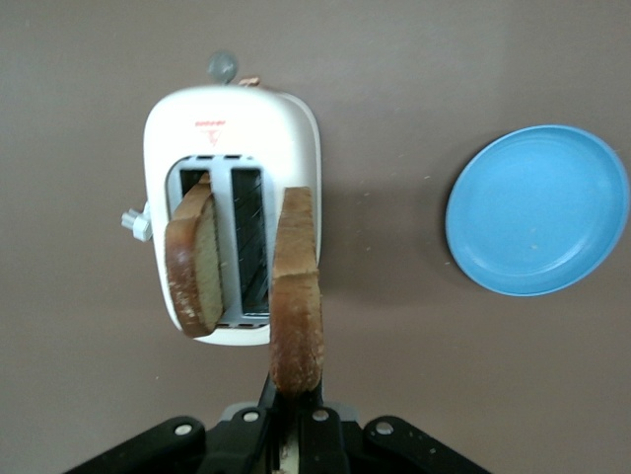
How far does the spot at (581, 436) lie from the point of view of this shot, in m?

0.543 m

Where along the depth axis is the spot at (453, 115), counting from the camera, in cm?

42.7 cm

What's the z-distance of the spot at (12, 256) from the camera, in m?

0.513 m

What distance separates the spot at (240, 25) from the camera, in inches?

16.3 in

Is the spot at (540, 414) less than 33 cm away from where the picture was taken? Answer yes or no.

no

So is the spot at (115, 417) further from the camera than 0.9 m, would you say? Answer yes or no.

no

